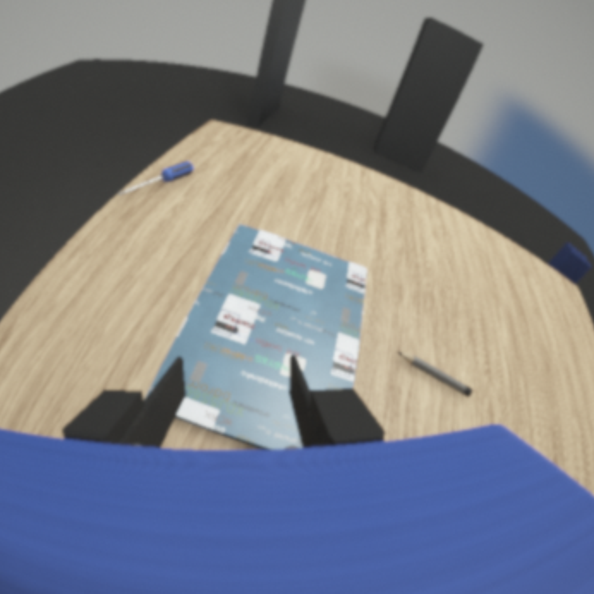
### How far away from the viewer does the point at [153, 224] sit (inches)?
Roughly 14.2 in.

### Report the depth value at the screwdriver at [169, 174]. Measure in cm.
Roughly 40.4 cm.

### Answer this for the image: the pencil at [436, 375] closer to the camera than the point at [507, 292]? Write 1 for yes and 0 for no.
1

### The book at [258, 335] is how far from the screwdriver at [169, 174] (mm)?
Roughly 268 mm.

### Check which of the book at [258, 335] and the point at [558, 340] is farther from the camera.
The point at [558, 340].

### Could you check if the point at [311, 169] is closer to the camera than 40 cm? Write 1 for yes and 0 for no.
0

